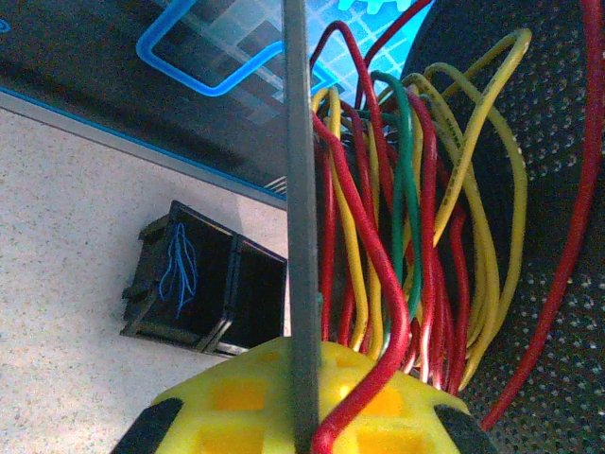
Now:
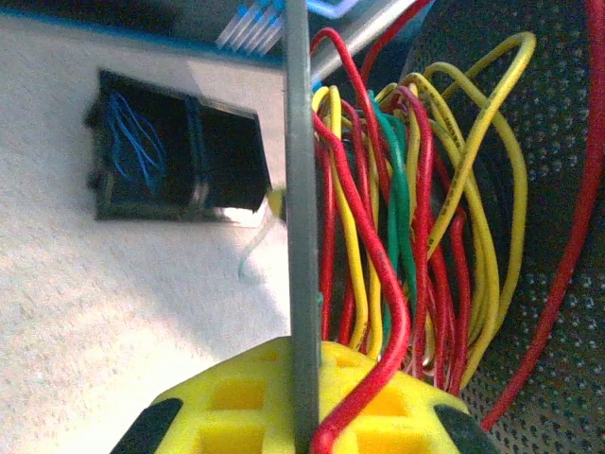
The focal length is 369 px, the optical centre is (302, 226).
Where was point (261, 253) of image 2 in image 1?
hidden
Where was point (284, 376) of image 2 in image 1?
on the gripper
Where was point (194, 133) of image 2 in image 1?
[232, 270]
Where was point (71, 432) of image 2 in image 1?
out of view
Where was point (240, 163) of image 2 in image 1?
[258, 299]
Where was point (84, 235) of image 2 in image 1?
[102, 344]
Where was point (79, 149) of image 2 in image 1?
[127, 259]
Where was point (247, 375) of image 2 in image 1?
on the gripper
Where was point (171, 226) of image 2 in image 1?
[181, 349]
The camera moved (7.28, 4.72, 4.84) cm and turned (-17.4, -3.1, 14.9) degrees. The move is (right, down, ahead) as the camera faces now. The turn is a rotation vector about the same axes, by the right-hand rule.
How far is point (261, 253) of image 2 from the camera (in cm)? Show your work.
Match in image 1: hidden, so can't triangulate
Depth by eye ≈ 62.6 cm
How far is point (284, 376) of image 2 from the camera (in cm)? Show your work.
Match in image 1: it moves with the camera, so can't triangulate
Depth by eye ≈ 7.1 cm
